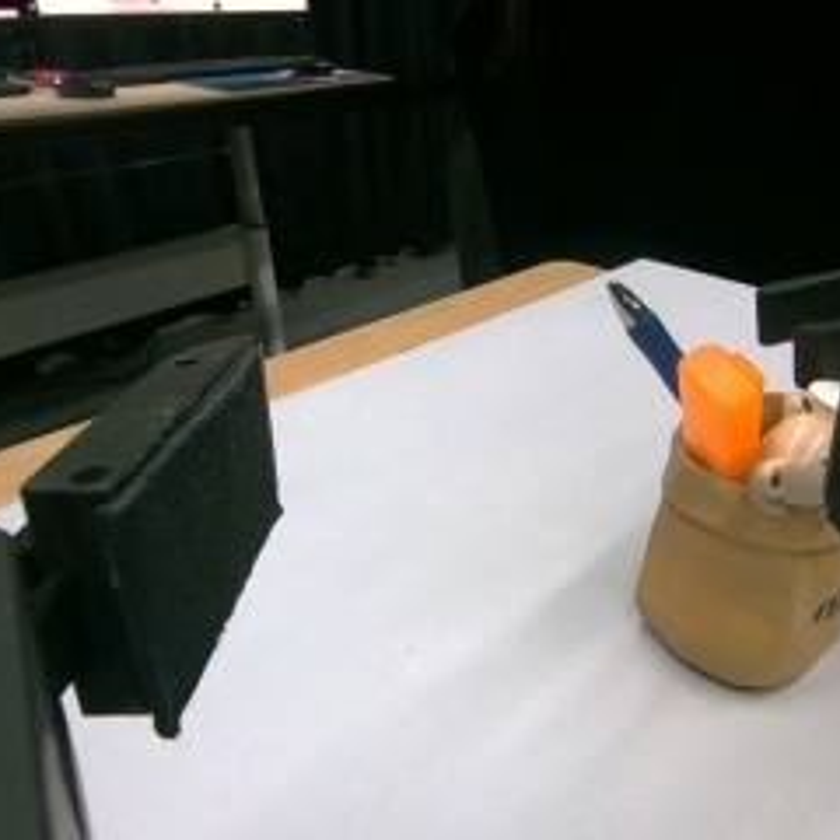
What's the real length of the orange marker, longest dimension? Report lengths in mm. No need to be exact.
40
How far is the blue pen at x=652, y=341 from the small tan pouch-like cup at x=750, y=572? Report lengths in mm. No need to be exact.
83
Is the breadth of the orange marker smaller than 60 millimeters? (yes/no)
yes
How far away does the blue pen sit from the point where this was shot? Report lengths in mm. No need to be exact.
261
